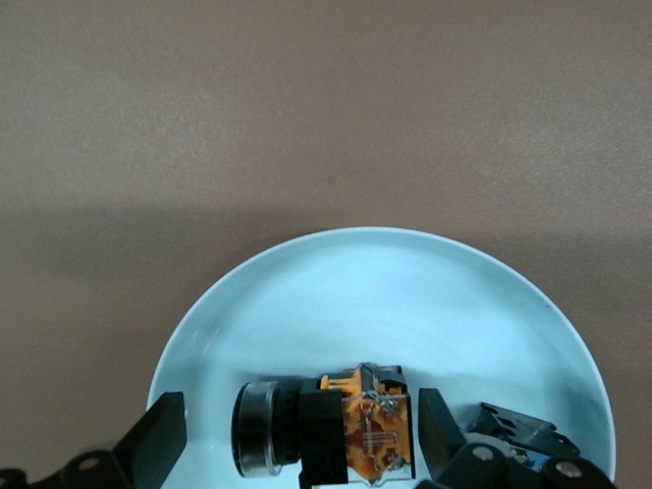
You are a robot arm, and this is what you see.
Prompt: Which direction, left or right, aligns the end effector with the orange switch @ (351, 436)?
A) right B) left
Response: A

